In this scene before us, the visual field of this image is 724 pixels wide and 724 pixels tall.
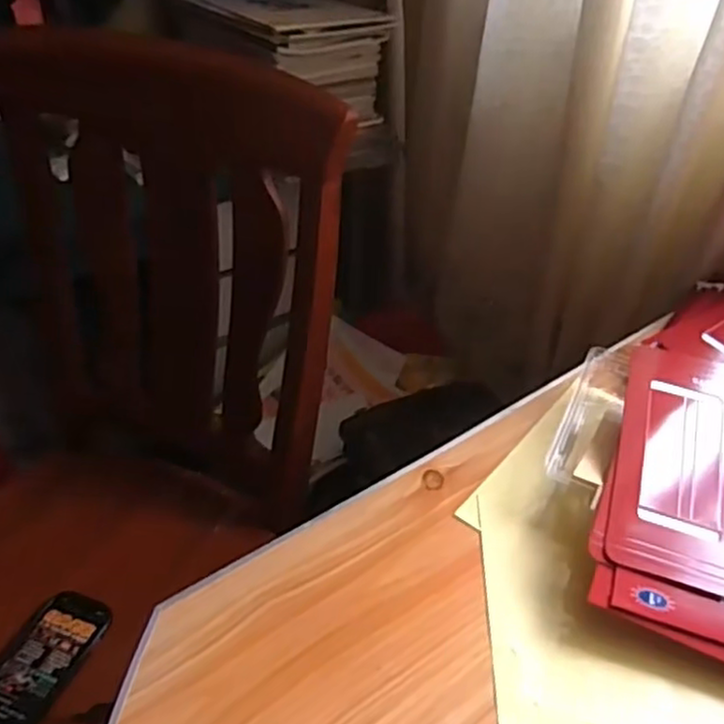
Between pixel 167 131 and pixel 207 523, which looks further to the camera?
pixel 207 523

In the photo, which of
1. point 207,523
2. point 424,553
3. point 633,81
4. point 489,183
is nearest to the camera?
point 424,553

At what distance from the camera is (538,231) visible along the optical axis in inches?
43.10

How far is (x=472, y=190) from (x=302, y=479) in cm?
54.7

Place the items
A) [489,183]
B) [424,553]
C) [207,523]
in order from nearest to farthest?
[424,553] → [207,523] → [489,183]

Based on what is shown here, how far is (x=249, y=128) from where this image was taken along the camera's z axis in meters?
0.703

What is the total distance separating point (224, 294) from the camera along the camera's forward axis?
83.6cm

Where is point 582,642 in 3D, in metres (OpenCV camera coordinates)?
(0.149, 0.190, 0.446)

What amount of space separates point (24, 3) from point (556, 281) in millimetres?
899

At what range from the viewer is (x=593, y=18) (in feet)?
2.687

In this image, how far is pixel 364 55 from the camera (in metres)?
1.041

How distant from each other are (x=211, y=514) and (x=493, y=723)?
1.875 ft

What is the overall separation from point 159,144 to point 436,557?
21.47 inches

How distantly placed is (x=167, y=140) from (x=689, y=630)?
678 mm

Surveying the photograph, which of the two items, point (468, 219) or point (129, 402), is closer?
point (129, 402)

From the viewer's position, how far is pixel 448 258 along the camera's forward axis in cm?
121.8

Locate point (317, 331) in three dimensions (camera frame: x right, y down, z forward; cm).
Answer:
(-4.8, -3.2, 75.5)

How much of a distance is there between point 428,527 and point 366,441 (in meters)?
0.572

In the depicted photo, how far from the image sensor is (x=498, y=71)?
0.989 metres

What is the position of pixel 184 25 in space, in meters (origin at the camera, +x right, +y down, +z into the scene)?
(-0.260, -0.491, 1.055)

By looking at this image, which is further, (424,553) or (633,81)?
(633,81)

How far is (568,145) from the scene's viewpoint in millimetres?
896

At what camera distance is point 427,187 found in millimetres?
1190
